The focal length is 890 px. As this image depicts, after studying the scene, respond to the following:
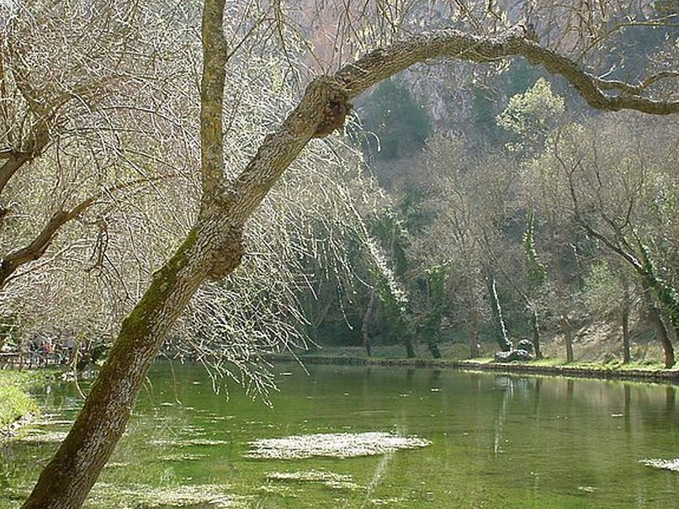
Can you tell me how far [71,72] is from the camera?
233 inches

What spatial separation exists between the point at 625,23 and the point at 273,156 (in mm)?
2234

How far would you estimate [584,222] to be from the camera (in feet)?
88.0

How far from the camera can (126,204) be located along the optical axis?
673cm

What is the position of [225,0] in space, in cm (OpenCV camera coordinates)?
(-54, -120, 422)

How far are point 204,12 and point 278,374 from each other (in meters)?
25.4

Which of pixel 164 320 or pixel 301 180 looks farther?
pixel 301 180

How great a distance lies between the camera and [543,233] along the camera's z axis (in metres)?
37.5

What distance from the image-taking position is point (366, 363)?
3761 cm

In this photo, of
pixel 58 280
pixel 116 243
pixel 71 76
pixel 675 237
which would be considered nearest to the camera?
pixel 71 76

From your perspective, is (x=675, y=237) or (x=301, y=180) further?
(x=675, y=237)

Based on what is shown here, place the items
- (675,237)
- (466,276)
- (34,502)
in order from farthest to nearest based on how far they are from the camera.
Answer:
(466,276), (675,237), (34,502)

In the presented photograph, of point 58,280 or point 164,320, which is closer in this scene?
point 164,320

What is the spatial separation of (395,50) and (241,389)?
1902 cm

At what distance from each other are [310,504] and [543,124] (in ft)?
81.4

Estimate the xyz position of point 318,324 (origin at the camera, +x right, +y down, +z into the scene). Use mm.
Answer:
(-950, 3151, 40147)

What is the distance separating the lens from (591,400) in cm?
1927

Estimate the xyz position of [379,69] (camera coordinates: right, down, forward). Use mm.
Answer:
(181, -850, 4126)

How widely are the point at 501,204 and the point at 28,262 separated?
28816 millimetres

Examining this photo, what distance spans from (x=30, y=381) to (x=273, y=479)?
14.3m

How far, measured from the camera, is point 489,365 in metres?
32.6

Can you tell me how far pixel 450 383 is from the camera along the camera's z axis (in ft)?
83.8

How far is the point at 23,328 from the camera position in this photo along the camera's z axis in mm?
12658
